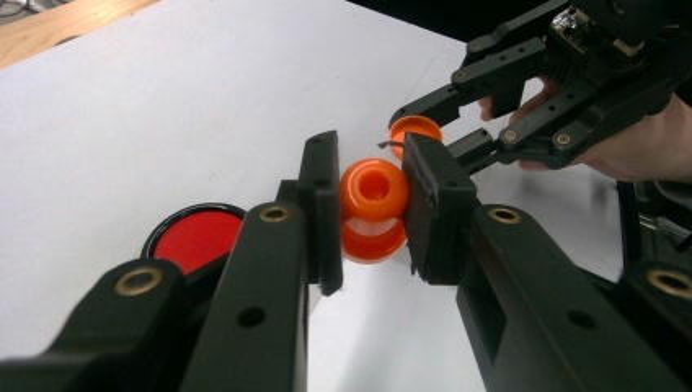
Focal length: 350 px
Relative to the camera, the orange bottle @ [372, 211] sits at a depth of 10.0 centimetres.
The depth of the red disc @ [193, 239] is 20.2 centimetres.
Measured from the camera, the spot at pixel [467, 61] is 19.4 centimetres away.
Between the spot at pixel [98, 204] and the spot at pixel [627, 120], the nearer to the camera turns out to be the spot at pixel [627, 120].
